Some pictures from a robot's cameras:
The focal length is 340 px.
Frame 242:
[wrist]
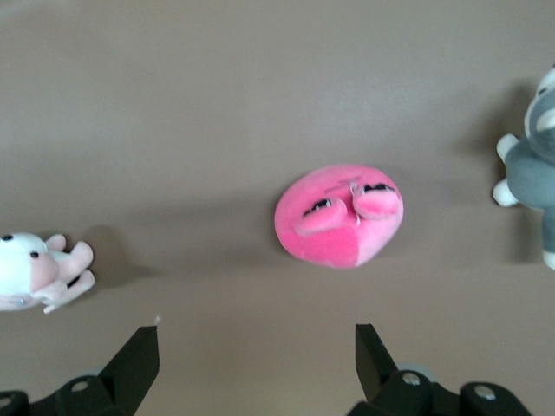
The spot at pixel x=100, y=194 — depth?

60.5 cm

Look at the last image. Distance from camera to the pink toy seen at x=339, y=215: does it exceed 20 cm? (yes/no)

yes

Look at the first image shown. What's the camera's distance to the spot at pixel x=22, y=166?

60.9 cm

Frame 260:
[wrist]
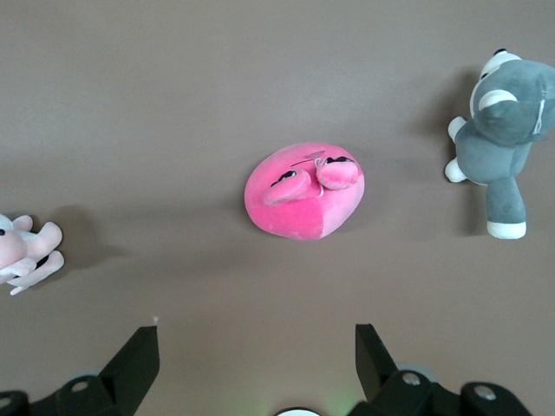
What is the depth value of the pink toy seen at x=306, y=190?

44.1 cm

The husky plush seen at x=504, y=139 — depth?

47.0 cm

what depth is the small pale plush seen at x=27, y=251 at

53.2 cm

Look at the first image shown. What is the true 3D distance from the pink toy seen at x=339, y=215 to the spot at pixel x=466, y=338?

40.1 cm

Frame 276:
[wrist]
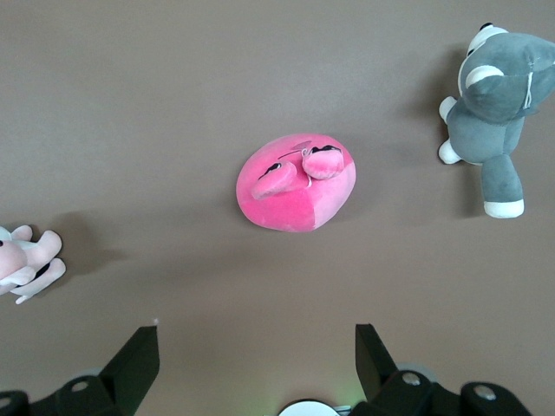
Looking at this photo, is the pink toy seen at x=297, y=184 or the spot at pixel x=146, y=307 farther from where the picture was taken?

the spot at pixel x=146, y=307

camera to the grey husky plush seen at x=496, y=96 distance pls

42.7 cm

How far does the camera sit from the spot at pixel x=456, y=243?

61.5 cm

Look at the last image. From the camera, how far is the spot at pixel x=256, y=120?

57.9 cm

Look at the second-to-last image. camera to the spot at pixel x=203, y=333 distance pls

65.7 cm

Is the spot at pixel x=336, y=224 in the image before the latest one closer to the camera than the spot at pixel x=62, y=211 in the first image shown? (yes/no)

yes

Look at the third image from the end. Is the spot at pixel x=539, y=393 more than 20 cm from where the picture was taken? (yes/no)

yes

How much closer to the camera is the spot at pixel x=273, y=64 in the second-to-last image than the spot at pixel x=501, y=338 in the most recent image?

8.6 cm

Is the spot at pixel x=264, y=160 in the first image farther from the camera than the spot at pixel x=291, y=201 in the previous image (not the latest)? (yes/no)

yes

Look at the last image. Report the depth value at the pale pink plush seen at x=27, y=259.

54.4 cm

